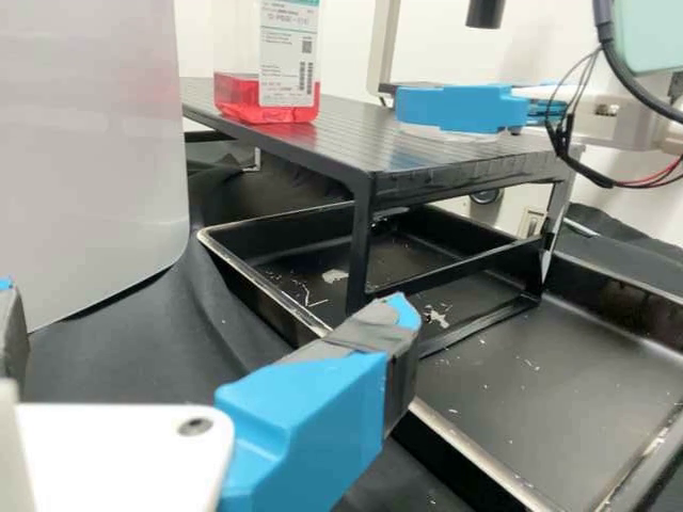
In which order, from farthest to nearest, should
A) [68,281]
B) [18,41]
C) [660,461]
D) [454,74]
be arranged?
1. [454,74]
2. [68,281]
3. [18,41]
4. [660,461]

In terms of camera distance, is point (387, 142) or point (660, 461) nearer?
point (660, 461)

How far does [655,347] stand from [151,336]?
0.435 meters

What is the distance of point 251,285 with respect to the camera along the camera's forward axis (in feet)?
1.350

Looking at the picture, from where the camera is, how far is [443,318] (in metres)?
0.458

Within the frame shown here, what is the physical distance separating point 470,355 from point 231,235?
0.875 ft

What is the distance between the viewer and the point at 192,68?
1.150 metres

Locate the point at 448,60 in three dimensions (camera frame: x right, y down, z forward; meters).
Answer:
(0.210, -0.379, 0.923)

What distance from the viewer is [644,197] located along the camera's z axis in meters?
0.728

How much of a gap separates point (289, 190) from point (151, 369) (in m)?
0.520

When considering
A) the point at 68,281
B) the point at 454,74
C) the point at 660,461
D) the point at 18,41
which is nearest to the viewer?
the point at 660,461

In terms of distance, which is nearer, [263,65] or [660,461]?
[660,461]

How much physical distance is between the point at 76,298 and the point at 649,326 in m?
0.499

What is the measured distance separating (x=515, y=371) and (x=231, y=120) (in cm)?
32.0

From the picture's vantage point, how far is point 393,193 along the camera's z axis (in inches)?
11.37

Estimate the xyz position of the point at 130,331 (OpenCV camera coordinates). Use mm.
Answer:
(-162, 57, 375)

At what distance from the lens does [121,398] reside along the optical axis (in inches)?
12.31

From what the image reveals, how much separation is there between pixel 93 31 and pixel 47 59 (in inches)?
1.64

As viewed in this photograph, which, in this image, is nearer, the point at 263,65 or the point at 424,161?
the point at 424,161

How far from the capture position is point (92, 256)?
39.0 cm

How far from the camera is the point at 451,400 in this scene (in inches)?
13.91

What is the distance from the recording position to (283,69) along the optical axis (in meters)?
0.402

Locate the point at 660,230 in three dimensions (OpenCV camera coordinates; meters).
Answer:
(0.475, -0.040, 0.718)
